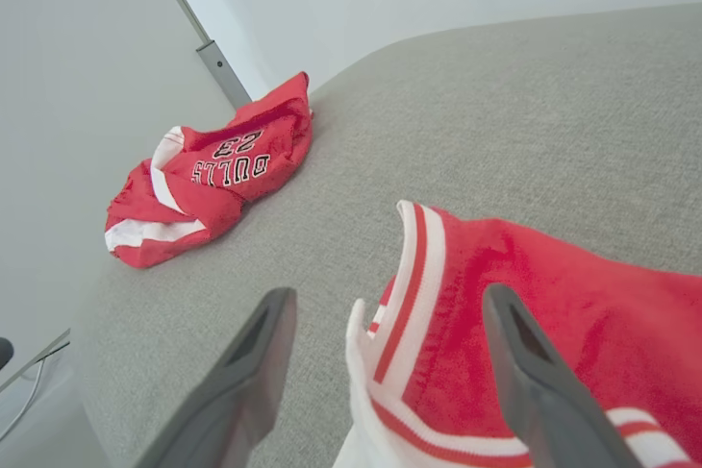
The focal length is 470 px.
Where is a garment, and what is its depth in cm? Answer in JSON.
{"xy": [211, 171], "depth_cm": 33.7}
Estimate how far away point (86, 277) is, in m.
0.947
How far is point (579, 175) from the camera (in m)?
0.216
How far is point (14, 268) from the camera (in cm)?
87.0
